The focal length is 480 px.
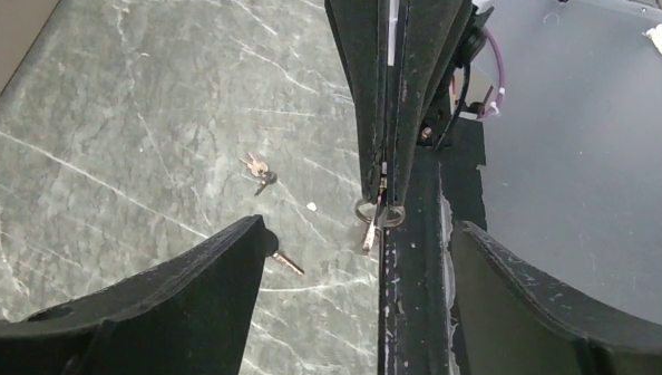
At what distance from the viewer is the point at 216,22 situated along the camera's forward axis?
606mm

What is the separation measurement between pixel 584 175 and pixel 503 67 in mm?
186

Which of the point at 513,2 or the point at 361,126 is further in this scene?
the point at 513,2

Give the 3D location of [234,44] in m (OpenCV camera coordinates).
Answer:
(-0.116, -0.175, 0.595)

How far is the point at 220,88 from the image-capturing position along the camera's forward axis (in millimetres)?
560

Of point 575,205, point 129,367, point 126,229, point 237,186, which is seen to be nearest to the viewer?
point 129,367

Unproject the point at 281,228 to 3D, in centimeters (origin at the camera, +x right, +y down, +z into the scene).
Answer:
(-4.8, 4.0, 48.9)

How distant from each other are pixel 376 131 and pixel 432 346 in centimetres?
36.8

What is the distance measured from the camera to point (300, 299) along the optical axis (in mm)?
457

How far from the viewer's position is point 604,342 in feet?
0.191

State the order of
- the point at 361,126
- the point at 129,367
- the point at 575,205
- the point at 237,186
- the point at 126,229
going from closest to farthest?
the point at 129,367 → the point at 361,126 → the point at 126,229 → the point at 237,186 → the point at 575,205

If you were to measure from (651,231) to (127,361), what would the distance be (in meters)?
0.648

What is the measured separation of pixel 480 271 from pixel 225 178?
427 millimetres

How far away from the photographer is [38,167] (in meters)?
0.480

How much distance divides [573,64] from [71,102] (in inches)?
25.91

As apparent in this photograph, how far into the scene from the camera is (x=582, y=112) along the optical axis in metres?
0.637

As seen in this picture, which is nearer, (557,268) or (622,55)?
(557,268)

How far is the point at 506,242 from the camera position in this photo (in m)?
0.517

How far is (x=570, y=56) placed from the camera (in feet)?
2.268

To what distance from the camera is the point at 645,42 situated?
2.442ft

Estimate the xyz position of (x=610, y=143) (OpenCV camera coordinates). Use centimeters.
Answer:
(38.1, -6.0, 61.9)

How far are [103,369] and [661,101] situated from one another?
0.829m

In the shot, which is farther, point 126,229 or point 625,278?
point 625,278
